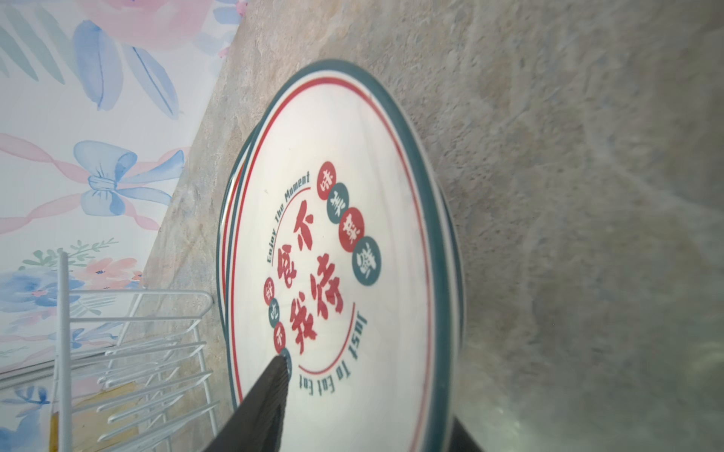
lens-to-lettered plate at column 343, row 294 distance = 0.127 meters
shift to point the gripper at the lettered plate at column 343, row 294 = 0.002 meters to the right and 0.002 meters up
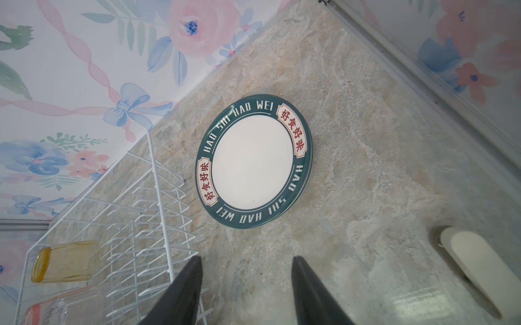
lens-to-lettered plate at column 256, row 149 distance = 0.300 meters
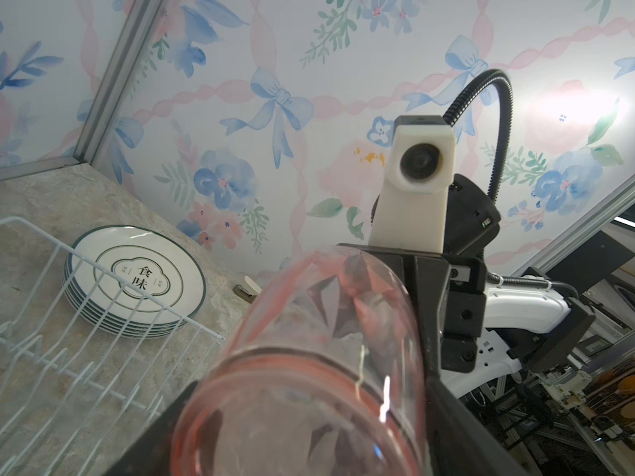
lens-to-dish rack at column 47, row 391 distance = 0.304 meters
